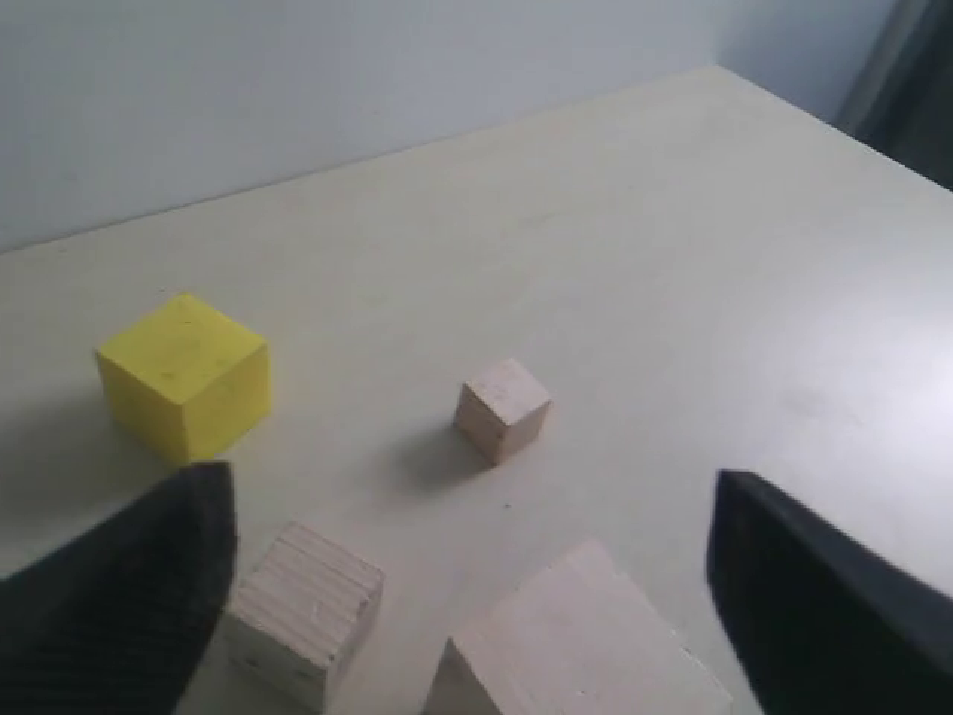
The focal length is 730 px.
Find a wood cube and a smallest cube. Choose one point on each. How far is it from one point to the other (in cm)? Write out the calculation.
Wood cube: pixel (300, 618), depth ≈ 30.3 cm
Smallest cube: pixel (504, 405), depth ≈ 42.0 cm
Gap in the image plane ≈ 11.5 cm
Depth gap = 42.0 − 30.3 = 11.7 cm
Straight-line distance = √(gap in the image plane² + depth gap²) = √(11.5² + 11.7²) = 16.4 cm
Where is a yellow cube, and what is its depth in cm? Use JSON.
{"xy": [183, 376], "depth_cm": 36.7}
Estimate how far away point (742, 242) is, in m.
0.662
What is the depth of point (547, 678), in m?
0.275
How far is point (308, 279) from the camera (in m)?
0.527
